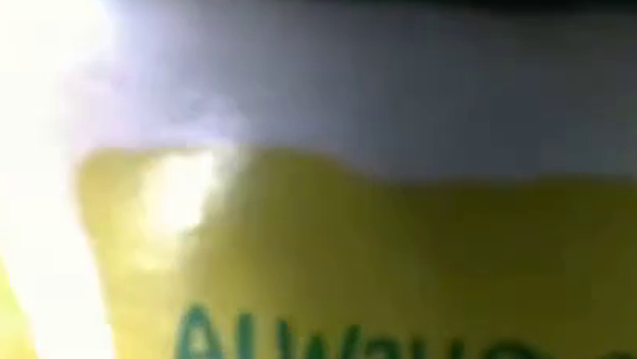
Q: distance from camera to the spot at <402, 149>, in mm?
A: approx. 54 millimeters
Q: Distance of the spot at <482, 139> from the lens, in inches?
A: approx. 2.1 inches
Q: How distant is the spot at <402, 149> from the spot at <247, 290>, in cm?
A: approx. 2.4 centimeters
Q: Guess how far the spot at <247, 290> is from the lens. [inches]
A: approx. 2.4 inches
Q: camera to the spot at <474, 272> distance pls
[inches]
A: approx. 2.2 inches
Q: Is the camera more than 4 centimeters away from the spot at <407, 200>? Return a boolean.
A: true
